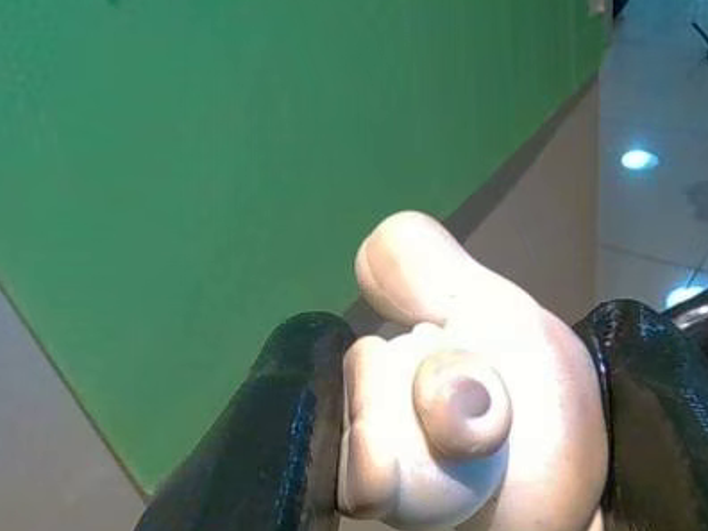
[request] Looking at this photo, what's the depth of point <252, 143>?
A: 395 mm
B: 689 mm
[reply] A
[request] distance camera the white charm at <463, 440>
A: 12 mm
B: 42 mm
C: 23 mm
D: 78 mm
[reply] D
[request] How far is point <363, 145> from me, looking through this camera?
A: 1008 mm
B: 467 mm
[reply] B
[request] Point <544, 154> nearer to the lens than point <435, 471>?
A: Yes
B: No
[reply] B
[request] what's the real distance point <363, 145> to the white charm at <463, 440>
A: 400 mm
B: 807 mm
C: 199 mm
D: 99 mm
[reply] A
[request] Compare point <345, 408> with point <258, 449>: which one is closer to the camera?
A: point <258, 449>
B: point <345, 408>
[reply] A
